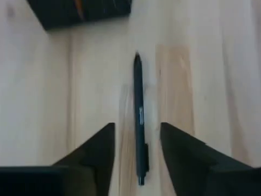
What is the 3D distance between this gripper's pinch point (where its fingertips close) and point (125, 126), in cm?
9.4

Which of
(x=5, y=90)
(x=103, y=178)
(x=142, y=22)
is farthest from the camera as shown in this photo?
(x=142, y=22)

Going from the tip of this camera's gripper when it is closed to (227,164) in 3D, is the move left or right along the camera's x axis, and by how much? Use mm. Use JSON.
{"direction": "right", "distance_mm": 28}

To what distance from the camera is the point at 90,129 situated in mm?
196

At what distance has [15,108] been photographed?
0.19 meters

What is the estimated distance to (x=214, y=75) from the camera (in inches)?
8.97

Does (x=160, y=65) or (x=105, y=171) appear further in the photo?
(x=160, y=65)

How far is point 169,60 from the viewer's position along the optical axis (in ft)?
0.73

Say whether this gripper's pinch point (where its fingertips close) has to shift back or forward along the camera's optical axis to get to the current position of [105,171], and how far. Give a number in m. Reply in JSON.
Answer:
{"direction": "back", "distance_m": 0.037}

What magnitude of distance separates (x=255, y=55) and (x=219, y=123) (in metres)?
0.11

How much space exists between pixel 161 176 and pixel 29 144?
0.492 feet

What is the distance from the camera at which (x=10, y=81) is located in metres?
0.19

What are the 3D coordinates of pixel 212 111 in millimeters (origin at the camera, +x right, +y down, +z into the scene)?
(100, 17, 219)

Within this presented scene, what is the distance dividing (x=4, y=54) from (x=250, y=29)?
12.51 inches

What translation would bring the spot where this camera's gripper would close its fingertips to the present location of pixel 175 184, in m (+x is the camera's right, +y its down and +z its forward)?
(0.017, 0.021, -0.025)

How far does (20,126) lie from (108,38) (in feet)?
0.47

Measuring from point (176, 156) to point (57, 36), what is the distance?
19.7 centimetres

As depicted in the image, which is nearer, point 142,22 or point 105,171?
point 105,171

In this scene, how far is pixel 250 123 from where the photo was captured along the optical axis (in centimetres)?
22.3

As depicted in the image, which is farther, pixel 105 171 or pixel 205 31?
pixel 205 31

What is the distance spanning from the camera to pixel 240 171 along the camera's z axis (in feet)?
0.15

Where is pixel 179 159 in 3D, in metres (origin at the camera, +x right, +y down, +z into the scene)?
(0.022, 0.027, 0.078)

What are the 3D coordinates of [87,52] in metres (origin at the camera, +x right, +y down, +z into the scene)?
(-0.053, -0.055, 0.211)

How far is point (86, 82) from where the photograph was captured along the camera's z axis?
205mm

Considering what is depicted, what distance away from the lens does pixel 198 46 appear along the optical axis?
23.1 cm

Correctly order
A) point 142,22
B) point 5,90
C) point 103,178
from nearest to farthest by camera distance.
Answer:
1. point 103,178
2. point 5,90
3. point 142,22

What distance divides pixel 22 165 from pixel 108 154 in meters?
0.15
